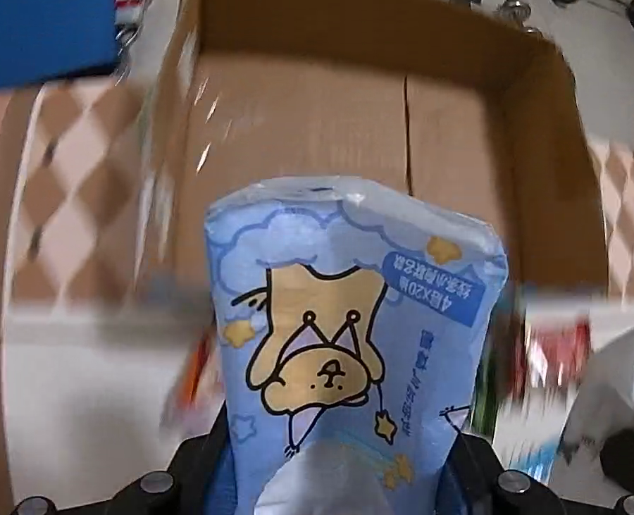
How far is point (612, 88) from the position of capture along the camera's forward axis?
1.65 meters

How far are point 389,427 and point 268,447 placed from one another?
28 mm

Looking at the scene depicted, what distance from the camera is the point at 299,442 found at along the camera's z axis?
0.09 m

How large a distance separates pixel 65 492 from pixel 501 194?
1.610ft

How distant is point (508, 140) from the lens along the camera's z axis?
421 mm

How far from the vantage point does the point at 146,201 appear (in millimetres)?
233

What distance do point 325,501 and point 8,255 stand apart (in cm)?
34.7

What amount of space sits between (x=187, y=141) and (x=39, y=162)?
0.471ft

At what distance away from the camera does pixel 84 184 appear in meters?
0.33

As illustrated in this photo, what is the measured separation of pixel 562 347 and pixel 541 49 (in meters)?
0.30

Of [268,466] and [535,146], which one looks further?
[535,146]

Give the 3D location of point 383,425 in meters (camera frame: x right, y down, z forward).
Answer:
(0.015, 0.037, 0.090)

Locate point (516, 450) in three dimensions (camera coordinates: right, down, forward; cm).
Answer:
(19.8, 19.0, 36.6)

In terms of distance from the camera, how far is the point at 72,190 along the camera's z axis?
331 millimetres

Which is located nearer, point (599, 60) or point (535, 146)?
point (535, 146)

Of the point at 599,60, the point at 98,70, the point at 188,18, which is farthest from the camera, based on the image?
the point at 599,60

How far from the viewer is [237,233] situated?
0.269ft

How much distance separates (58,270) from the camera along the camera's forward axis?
0.31 meters

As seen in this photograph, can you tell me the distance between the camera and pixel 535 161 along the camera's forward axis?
38.3 cm

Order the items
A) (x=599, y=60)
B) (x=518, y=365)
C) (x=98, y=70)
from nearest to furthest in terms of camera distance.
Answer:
(x=518, y=365) < (x=98, y=70) < (x=599, y=60)

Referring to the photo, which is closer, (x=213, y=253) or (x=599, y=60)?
(x=213, y=253)

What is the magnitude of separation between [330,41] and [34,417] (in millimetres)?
420

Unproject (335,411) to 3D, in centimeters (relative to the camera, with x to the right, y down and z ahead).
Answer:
(0.4, 3.4, 9.2)
